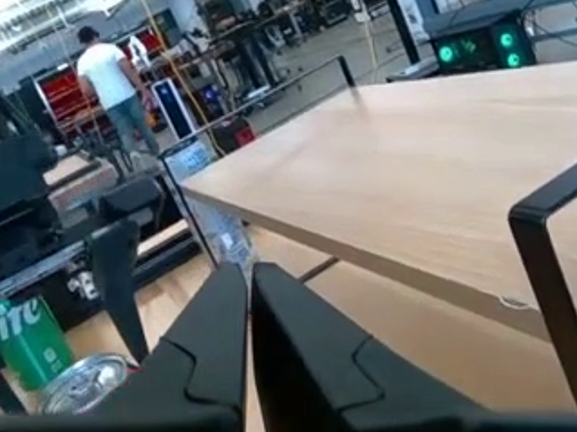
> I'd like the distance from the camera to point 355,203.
297 mm
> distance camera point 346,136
417 mm
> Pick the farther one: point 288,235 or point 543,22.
Point 543,22
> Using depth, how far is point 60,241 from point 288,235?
125 mm
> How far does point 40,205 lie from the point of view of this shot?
292 mm
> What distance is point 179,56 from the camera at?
4718 mm
